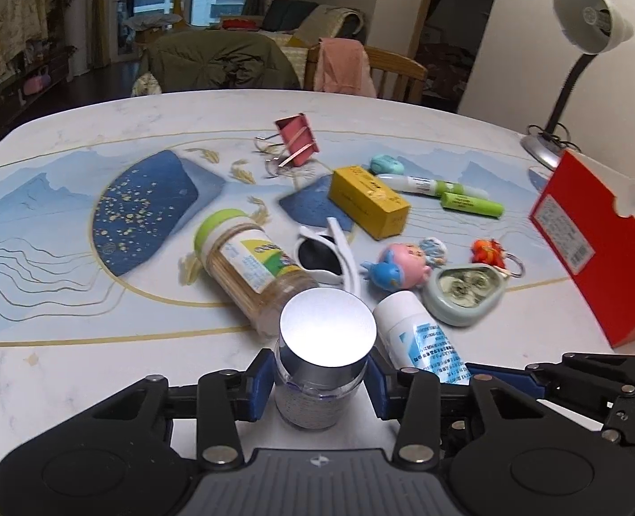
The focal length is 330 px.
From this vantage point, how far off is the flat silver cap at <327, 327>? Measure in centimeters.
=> 12.0
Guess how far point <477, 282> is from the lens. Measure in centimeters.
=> 24.7
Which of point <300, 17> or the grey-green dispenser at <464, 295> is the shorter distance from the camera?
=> grey-green dispenser at <464, 295>
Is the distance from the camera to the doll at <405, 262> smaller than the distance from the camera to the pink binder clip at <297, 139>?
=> yes
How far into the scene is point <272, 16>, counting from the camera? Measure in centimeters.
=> 320.2
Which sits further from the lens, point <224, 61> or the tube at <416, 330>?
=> point <224, 61>
